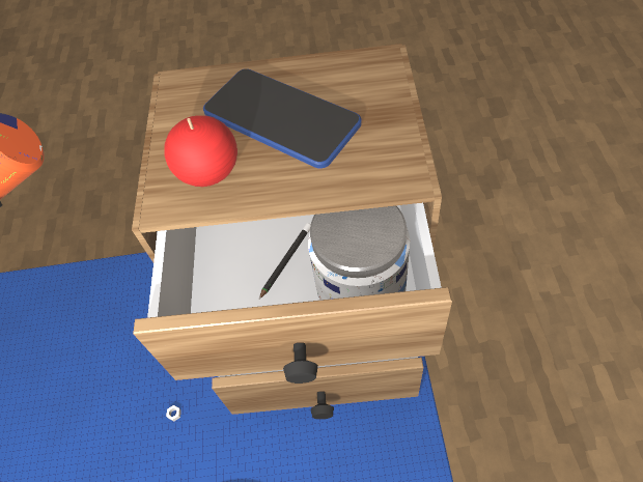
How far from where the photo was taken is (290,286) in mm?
552

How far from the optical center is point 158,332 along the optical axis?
42.4cm

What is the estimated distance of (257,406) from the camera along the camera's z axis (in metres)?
0.709

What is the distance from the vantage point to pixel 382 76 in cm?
53.5

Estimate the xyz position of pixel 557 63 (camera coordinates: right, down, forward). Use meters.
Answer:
(0.929, -0.698, 2.190)

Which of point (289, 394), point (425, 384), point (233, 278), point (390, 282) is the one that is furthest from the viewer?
point (425, 384)

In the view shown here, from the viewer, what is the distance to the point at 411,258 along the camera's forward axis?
550mm

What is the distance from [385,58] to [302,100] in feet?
0.328

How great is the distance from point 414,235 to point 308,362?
151 mm

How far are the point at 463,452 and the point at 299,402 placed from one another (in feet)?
3.030

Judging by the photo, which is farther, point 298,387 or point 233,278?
point 298,387

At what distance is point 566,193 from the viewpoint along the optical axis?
186.4cm

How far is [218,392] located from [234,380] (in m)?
0.029

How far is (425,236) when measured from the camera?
468 mm

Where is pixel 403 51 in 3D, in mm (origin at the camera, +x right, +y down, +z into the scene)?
(82, -188, 551)

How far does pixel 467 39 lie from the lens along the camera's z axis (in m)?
2.309
